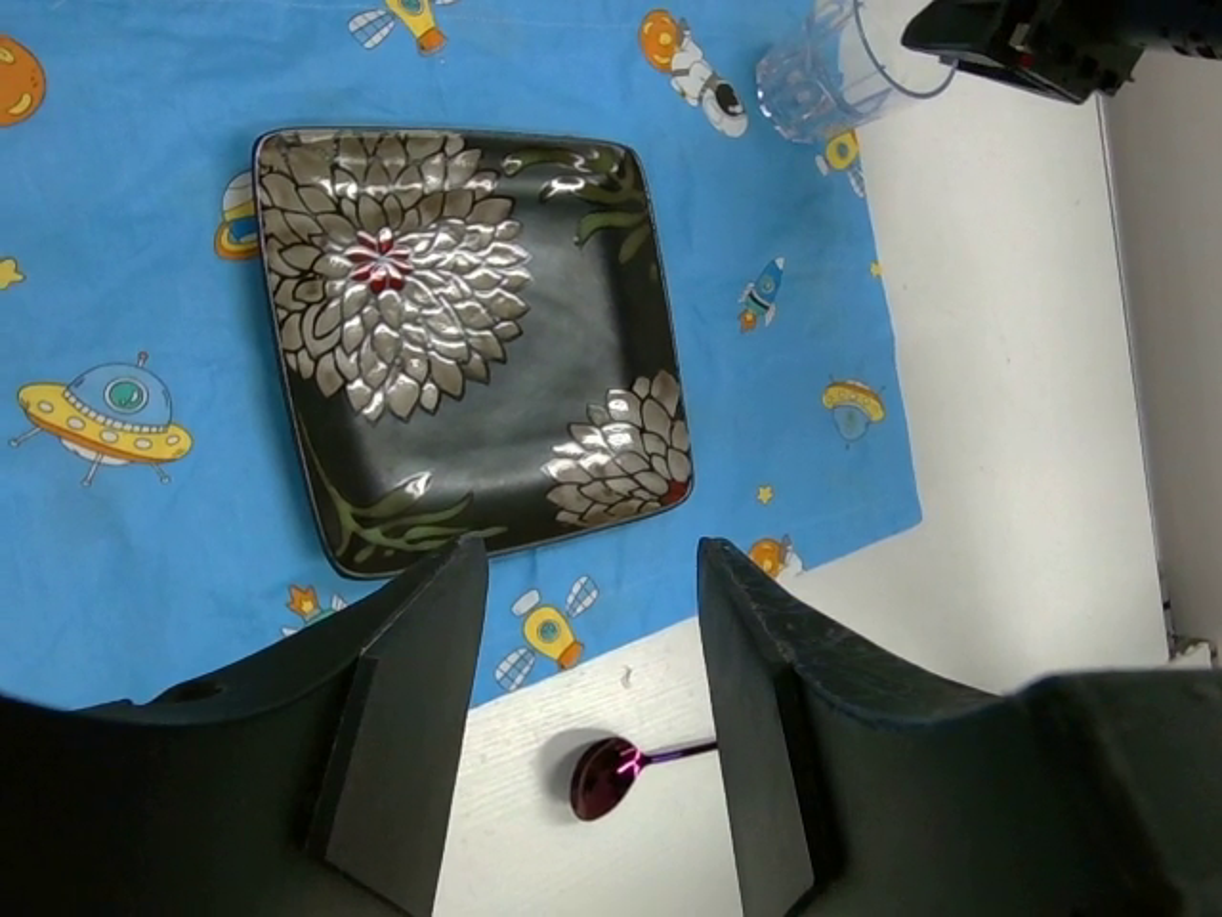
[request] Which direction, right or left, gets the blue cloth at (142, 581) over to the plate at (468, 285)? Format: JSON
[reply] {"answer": "right"}
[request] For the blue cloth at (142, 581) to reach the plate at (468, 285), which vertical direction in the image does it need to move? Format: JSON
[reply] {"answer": "up"}
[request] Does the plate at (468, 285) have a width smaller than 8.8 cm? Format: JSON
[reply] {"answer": false}
